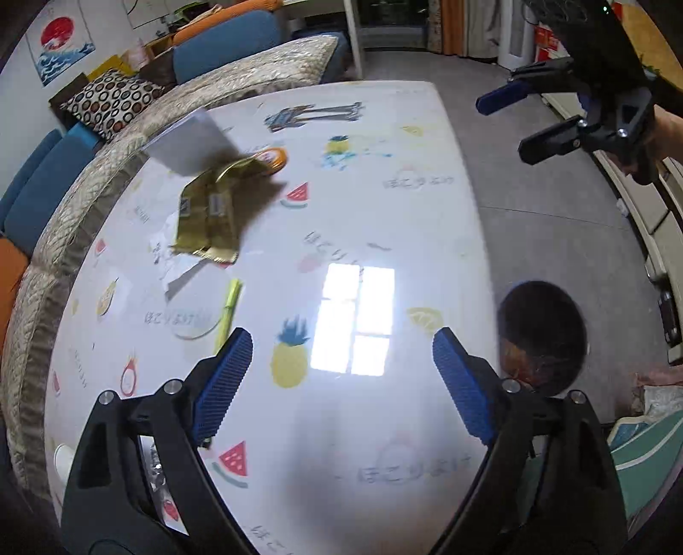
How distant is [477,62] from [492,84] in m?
0.75

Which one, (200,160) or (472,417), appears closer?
(472,417)

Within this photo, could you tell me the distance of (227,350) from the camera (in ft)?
0.29

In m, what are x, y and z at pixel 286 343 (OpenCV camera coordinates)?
(-0.048, 0.064, 0.211)

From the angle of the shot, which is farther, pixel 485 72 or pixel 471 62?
pixel 471 62

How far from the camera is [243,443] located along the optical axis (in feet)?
0.55

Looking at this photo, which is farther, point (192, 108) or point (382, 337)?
point (192, 108)

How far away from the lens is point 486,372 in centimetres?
7.6

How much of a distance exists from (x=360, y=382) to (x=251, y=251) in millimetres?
172

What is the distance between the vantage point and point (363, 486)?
0.465 feet

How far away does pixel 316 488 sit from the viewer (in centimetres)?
14.4

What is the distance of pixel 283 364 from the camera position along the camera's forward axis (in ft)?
0.66

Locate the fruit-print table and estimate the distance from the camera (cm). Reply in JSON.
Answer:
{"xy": [384, 427], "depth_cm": 16.5}

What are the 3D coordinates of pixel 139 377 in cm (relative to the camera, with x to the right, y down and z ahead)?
(-22.6, 12.2, 20.6)

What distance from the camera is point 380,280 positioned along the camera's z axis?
0.23 meters

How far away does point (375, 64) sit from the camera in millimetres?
1807

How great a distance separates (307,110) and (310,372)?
446 millimetres

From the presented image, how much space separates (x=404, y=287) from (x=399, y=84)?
1.551ft
